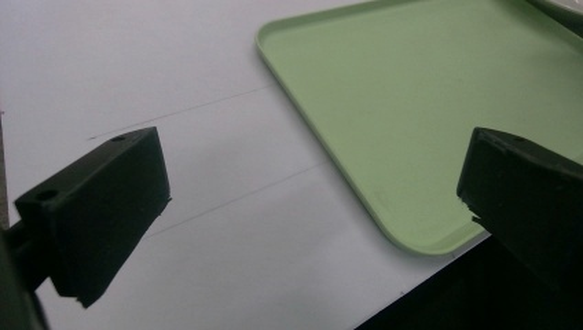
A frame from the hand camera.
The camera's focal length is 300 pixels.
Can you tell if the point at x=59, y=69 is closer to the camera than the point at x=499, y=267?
no

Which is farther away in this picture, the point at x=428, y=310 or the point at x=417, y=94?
the point at x=417, y=94

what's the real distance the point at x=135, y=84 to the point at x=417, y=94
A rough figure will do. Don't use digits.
two hundred fifty-eight millimetres

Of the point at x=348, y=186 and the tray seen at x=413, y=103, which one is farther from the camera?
the tray seen at x=413, y=103

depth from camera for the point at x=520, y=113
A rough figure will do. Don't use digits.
two hundred ninety-three millimetres

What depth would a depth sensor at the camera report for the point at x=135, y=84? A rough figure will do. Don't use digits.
two hundred fifty-three millimetres

